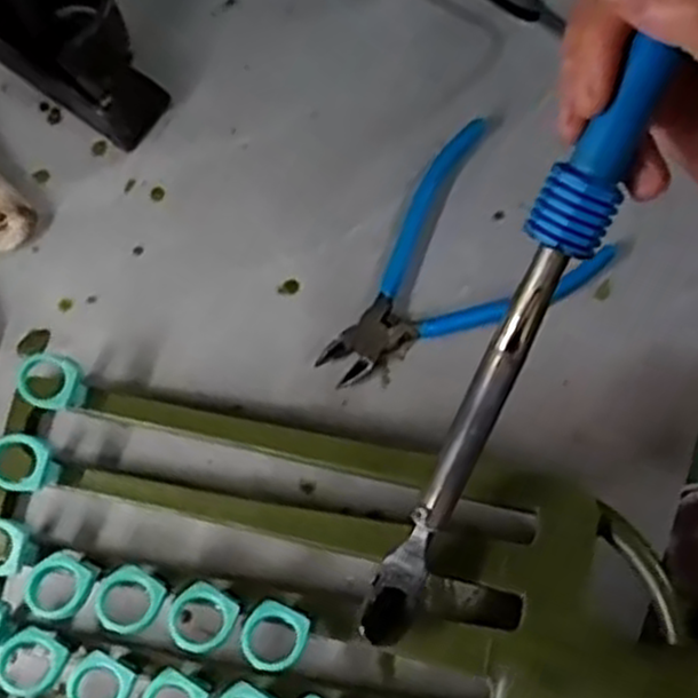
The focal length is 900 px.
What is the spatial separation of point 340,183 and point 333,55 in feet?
0.236

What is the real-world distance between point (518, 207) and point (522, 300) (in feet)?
0.539

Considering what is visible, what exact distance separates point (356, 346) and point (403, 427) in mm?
46

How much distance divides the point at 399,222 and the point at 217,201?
9.5 centimetres

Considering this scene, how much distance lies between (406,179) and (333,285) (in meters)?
0.070

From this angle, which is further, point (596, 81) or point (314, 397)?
point (314, 397)

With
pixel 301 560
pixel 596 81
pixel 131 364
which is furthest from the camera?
pixel 131 364

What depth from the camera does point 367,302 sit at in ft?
1.492

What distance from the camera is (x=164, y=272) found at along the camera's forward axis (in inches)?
18.54

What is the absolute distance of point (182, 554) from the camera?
1.401ft

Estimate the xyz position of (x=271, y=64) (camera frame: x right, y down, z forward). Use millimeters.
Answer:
(-40, -149, 504)

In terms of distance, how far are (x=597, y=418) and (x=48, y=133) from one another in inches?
12.81

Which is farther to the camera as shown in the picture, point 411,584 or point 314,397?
point 314,397

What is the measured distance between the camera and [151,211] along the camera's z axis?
19.05 inches

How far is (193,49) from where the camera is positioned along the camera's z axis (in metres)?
0.517

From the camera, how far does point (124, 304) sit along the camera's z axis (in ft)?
1.542

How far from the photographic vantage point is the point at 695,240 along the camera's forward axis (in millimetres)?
453

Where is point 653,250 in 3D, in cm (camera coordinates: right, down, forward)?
(15.5, -4.9, 45.4)

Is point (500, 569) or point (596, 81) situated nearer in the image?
point (596, 81)

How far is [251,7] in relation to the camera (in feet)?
1.707

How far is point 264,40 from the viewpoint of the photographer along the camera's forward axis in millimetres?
511

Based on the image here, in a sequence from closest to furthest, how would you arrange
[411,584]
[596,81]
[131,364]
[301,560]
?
[596,81] < [411,584] < [301,560] < [131,364]

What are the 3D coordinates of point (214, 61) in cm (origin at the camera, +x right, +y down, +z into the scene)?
(-7.1, -15.3, 51.1)
